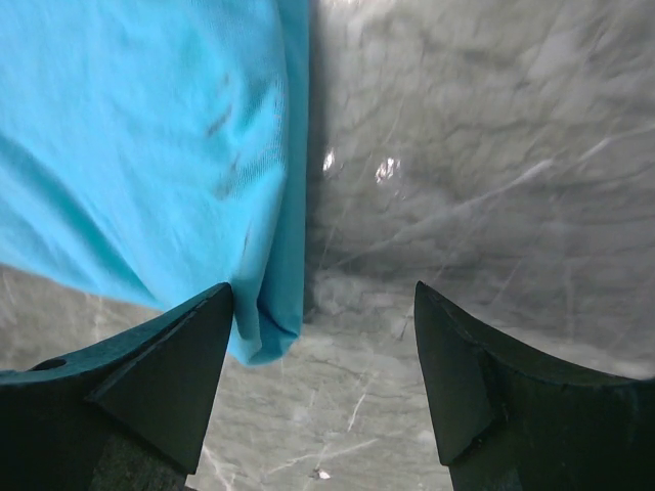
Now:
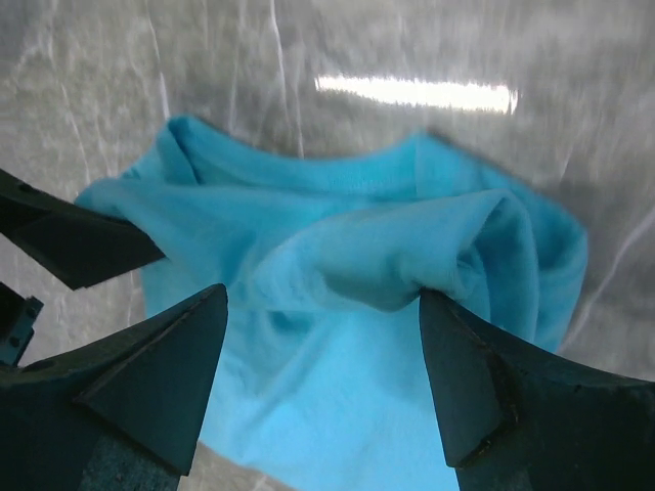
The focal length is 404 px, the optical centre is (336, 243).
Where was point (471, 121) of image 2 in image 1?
out of view
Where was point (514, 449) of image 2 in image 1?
on the gripper
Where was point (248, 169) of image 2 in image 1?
out of view
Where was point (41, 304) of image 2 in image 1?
out of view
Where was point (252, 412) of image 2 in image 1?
out of view
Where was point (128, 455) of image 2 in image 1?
on the gripper
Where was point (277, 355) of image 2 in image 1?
out of view
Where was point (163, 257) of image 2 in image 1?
out of view
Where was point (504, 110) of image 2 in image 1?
out of view
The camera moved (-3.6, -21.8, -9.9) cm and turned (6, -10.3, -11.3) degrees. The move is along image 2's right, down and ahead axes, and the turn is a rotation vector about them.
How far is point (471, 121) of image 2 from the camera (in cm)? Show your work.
Same point in image 1: out of view, so can't triangulate
Estimated depth ≈ 15.6 cm
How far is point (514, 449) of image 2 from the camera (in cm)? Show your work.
Same point in image 1: it moves with the camera, so can't triangulate
Estimated depth ≈ 6.8 cm
